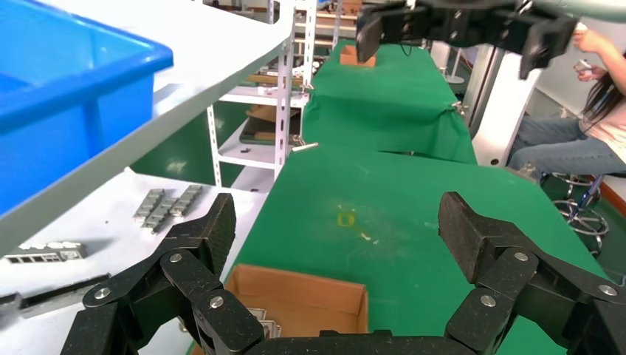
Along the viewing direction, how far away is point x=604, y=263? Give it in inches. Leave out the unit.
67.9

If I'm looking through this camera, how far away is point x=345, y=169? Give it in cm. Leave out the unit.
75.9

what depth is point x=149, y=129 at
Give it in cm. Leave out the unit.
26.8

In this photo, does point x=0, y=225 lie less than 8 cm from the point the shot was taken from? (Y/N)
N

